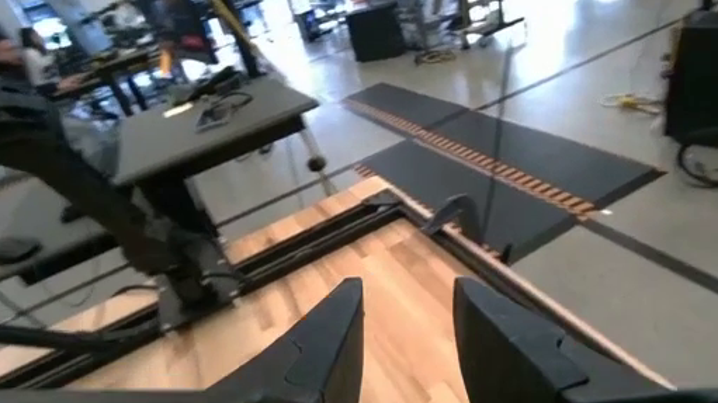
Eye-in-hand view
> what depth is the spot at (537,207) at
That's 2.172 metres.
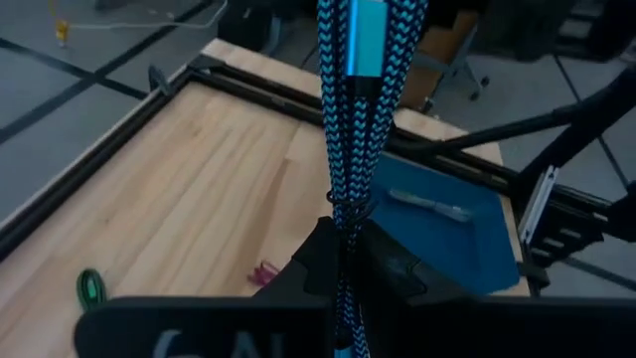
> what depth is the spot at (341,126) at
That's 0.086 metres.
